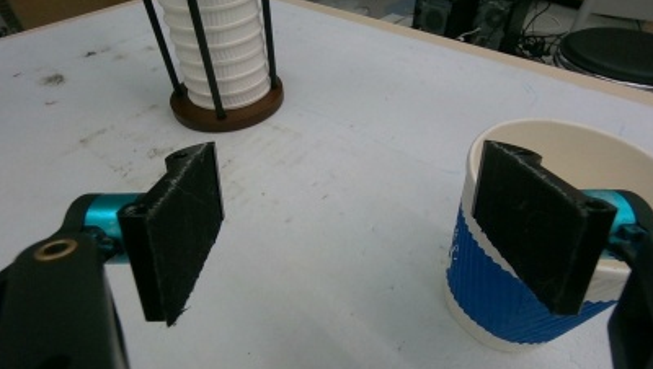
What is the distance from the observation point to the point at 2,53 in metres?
0.44

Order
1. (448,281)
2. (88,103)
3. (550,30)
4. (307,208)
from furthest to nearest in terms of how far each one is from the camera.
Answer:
1. (550,30)
2. (88,103)
3. (307,208)
4. (448,281)

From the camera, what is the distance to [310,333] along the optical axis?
7.17 inches

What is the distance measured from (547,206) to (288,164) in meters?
0.21

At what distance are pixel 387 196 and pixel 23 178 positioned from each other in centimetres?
28.0

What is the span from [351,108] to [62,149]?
255 millimetres

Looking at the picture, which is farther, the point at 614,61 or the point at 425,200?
the point at 614,61

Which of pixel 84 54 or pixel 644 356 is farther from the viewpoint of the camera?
pixel 84 54

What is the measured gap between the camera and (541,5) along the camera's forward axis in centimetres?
230.0

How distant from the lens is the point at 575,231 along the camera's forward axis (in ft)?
0.23

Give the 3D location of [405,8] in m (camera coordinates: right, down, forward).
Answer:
(0.522, -1.159, 2.335)

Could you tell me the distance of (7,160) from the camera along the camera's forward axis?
287 mm

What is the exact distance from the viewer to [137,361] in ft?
0.57

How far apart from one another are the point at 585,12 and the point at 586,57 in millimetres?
787

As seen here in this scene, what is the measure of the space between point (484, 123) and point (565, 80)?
13.0 cm

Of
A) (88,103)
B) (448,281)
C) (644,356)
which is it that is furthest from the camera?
(88,103)

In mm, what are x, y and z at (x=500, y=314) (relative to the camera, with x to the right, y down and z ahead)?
(73, 55, 150)

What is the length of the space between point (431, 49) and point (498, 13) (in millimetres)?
1339

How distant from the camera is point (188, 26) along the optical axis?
264mm

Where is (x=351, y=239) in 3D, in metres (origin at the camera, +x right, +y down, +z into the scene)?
(0.016, 0.034, 0.225)

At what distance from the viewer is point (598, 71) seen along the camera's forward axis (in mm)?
835

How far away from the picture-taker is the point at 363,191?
254 millimetres
